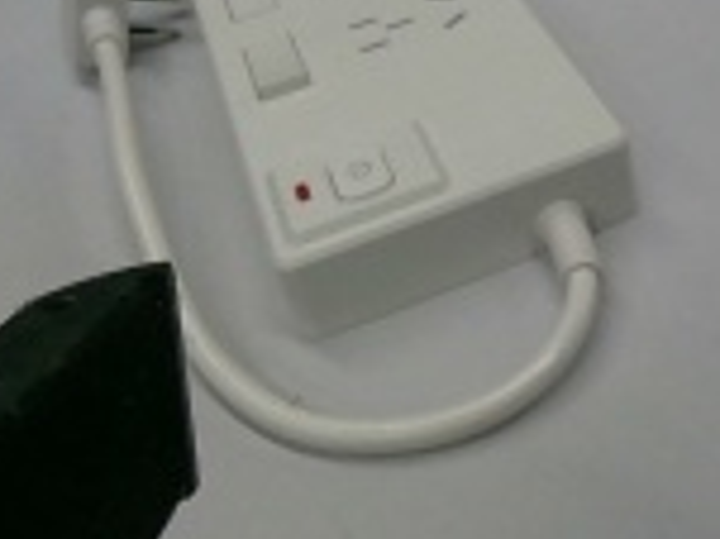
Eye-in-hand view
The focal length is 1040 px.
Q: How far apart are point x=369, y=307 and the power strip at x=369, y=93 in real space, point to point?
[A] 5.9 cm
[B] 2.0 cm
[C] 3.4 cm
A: A
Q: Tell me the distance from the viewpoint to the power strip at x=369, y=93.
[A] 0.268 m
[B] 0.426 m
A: A
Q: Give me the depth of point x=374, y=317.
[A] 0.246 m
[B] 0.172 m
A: A
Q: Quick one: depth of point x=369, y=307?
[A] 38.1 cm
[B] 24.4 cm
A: B
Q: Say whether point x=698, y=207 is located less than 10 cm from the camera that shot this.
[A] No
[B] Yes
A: A
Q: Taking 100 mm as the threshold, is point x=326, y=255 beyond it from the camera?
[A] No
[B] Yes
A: B
